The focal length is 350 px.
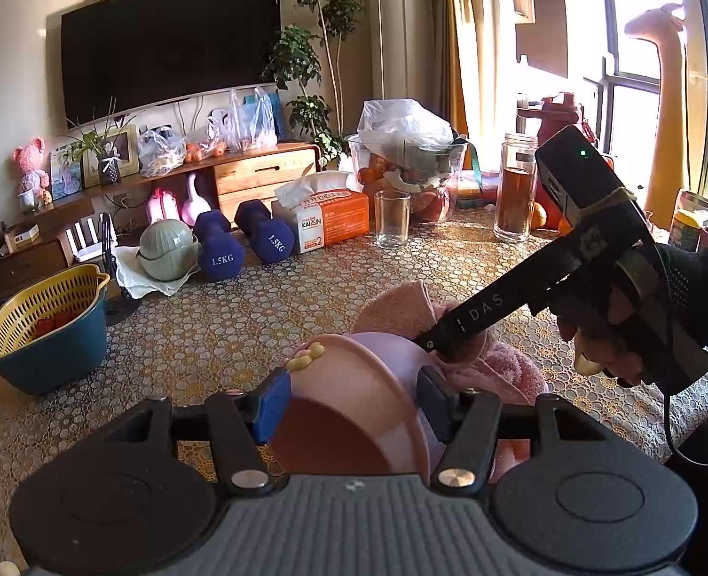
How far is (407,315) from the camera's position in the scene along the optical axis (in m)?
0.240

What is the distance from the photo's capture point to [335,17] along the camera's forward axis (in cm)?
141.2

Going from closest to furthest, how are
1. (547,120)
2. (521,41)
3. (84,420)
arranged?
(84,420) → (547,120) → (521,41)

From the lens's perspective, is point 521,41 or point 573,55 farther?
point 521,41

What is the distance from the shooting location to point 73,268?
1.132 feet

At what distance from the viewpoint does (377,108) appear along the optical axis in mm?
496

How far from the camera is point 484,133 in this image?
1588 millimetres

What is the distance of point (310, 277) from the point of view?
18.01 inches

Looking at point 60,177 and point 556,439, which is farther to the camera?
point 60,177

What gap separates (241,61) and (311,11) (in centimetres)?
45.5

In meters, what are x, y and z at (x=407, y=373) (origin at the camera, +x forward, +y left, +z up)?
(0.153, -0.024, -0.038)

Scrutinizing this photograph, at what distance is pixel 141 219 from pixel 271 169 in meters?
0.774

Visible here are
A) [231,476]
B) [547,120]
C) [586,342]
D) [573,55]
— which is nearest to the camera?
[231,476]

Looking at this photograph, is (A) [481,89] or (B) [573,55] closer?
(A) [481,89]

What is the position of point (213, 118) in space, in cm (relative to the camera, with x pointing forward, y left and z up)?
(160.5, 74.3, 89.5)

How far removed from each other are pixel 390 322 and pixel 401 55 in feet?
5.708

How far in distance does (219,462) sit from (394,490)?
0.121 ft

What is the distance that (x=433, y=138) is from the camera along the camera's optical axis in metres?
0.516

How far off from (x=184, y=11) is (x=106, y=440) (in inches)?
77.54

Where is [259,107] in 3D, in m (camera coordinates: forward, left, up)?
(1.519, 0.462, 0.884)

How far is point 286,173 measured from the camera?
162.3 cm

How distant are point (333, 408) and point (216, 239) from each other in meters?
0.365

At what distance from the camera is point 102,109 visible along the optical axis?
1256mm
